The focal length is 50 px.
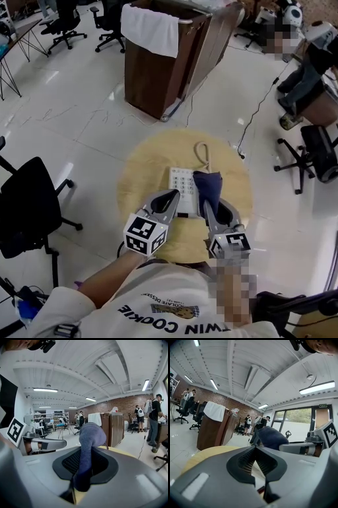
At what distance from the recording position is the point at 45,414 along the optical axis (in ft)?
14.581

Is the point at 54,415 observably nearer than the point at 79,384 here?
No

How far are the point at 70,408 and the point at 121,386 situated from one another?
202.11 inches

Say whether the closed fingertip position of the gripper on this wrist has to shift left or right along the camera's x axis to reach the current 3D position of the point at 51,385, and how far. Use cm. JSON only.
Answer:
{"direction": "left", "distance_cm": 171.8}

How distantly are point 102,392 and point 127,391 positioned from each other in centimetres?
177.1

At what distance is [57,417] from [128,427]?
6.161 metres

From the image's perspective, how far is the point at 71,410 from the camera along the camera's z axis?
18.255 feet

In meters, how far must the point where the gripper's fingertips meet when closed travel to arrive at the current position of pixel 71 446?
1.928

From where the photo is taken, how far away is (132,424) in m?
2.155

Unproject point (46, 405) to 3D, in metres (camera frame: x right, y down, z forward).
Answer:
(-3.751, -1.809, 4.137)

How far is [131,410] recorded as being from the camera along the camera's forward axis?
8.256ft

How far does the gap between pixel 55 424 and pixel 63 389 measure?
126.87 inches

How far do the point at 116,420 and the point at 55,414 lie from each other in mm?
5455

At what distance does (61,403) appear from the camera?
453.8 cm

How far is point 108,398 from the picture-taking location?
12.170 ft

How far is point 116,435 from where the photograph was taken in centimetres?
107.6

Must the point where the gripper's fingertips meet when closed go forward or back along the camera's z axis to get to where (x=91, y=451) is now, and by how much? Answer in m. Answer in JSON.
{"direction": "back", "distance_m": 0.025}

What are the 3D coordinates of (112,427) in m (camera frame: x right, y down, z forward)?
(0.607, 0.084, 0.947)

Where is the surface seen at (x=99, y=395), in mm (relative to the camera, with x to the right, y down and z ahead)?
(1230, -2381, 3651)

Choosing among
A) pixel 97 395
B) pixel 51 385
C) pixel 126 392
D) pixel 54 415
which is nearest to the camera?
pixel 51 385

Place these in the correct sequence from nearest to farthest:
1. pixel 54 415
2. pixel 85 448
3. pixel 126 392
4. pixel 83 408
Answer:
1. pixel 85 448
2. pixel 126 392
3. pixel 54 415
4. pixel 83 408

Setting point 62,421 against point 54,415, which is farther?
point 54,415

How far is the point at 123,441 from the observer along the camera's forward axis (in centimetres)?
150.4

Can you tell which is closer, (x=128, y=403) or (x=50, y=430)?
(x=128, y=403)

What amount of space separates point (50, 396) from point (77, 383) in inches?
89.87

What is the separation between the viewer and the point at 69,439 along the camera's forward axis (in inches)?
96.09

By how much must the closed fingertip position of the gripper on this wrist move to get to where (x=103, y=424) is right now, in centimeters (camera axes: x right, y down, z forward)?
(33.6, -3.3, 71.7)
